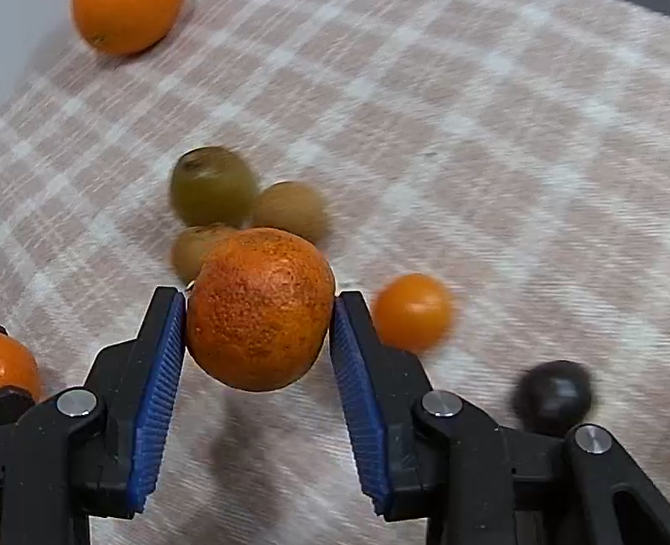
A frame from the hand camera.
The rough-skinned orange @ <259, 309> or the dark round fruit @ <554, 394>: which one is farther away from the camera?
the dark round fruit
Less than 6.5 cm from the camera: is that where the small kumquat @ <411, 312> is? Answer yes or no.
no
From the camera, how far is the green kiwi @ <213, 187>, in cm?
around 18.1 cm
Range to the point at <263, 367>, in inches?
around 4.4 in
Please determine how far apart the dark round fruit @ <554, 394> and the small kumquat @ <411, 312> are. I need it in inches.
around 1.8 in
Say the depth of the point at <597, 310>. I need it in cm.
around 15.3 cm
